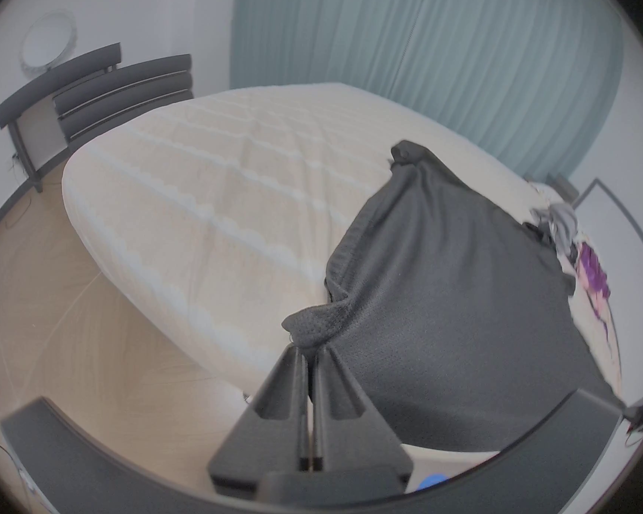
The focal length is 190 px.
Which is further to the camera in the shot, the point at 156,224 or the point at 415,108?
the point at 415,108

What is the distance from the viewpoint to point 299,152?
0.254 meters

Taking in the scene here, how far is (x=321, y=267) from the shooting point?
0.157 m

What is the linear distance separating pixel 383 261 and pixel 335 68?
177.8 centimetres

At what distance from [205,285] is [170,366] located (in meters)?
0.527

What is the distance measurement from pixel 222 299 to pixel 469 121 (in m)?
1.799

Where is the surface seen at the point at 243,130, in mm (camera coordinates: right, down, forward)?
(-127, -207, 264)

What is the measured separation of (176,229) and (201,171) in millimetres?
87

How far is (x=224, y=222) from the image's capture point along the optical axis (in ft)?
0.523

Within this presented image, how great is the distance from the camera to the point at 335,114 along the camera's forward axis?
41.9cm

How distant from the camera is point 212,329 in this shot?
0.119m

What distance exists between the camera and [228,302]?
0.418 ft

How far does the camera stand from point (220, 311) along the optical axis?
4.88 inches

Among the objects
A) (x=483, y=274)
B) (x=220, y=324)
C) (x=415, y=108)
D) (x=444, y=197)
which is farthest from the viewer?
(x=415, y=108)

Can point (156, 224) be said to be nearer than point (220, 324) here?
No

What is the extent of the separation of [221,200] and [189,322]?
11.8 centimetres

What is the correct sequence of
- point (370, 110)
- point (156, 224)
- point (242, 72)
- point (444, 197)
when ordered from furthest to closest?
point (242, 72), point (370, 110), point (444, 197), point (156, 224)

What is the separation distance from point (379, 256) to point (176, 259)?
169mm

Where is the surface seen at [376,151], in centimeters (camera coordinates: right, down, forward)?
(10.3, -19.3, 32.1)

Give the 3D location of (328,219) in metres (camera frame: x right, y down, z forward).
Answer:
(0.007, -0.037, 0.190)

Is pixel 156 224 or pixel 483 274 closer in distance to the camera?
pixel 156 224

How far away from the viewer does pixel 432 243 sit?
190 mm

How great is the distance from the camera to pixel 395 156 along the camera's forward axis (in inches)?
10.86
